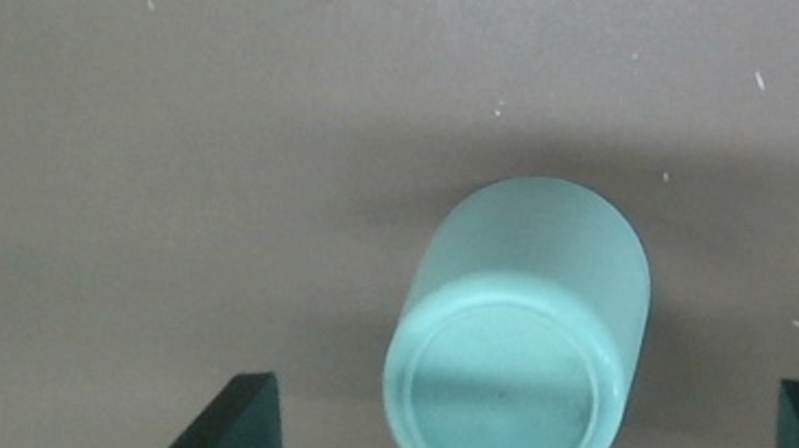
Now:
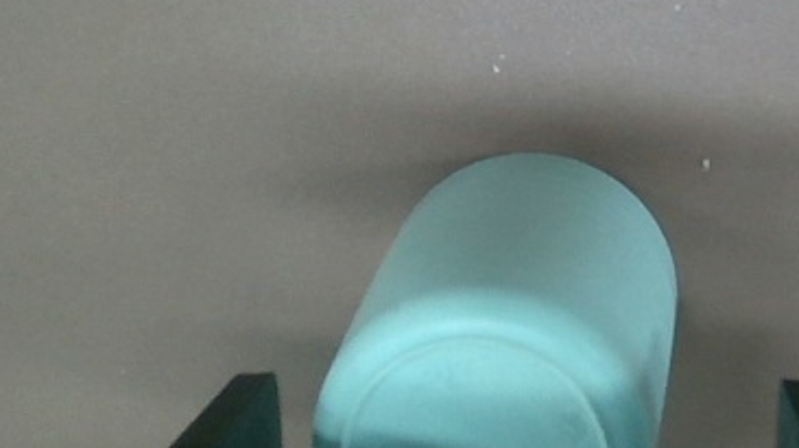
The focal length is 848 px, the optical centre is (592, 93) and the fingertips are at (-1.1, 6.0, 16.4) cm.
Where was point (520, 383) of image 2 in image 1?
[532, 337]
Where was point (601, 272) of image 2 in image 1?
[589, 262]
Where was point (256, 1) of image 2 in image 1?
[306, 70]
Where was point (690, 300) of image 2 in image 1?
[664, 288]
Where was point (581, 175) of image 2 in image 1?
[571, 192]
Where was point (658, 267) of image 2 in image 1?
[633, 261]
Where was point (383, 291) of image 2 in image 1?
[428, 277]
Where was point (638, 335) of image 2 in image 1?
[617, 307]
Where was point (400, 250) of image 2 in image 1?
[435, 250]
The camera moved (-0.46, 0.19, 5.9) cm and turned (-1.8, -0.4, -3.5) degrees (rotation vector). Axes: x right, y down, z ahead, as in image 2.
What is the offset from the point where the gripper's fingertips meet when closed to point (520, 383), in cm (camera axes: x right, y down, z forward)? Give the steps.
In image 1: (532, 337)
Lens distortion: small
Corrected for the turn = (532, 337) rotated by (1.8, 0.4, 3.5) degrees = (525, 304)
Shift in y = 304 − 383 = -79 px
Pixels from centre = 304 − 93 = 211 px
Depth = (focal length × move down − pixels from centre × move ahead) / shift = (848 × 0.19 − 211 × 5.9) / (-79) = (161.12 − 1244.9) / (-79) = -1083.78 / (-79) = 13.7 cm
Right of the camera = (x − centre x) × depth / focal length = (520 − 592) × 13.7 / 848 = -1.2 cm
Down from the camera = (y − centre y) × depth / focal length = (383 − 93) × 13.7 / 848 = 4.7 cm
Offset = (right, down, depth) − fingertips = (-1.2, 4.7, 13.7) − (-1.1, 6.0, 16.4) = (-0.1, -1.3, -2.7) cm
Would the fingertips close on that exact spot? maybe
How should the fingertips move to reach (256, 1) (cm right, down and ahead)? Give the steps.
In image 1: (306, 70)
Lens distortion: small
Corrected for the turn = (306, 70) rotated by (1.8, 0.4, 3.5) degrees = (315, 26)
Shift in x = 315 − 256 = 59 px
Pixels from centre = 315 − 592 = -277 px
Depth = (focal length × move right − pixels from centre × move ahead) / shift = (848 × (-0.46) − (-277) × 5.9) / 59 = (-390.08 − (-1634.3)) / 59 = 1244.22 / 59 = 21.1 cm
Right of the camera = (x − centre x) × depth / focal length = (256 − 592) × 21.1 / 848 = -8.4 cm
Down from the camera = (y − centre y) × depth / focal length = (1 − 93) × 21.1 / 848 = -2.3 cm
Offset = (right, down, depth) − fingertips = (-8.4, -2.3, 21.1) − (-1.1, 6.0, 16.4) = (-7.3, -8.3, 4.7) cm
Would the fingertips close on that exact spot? no
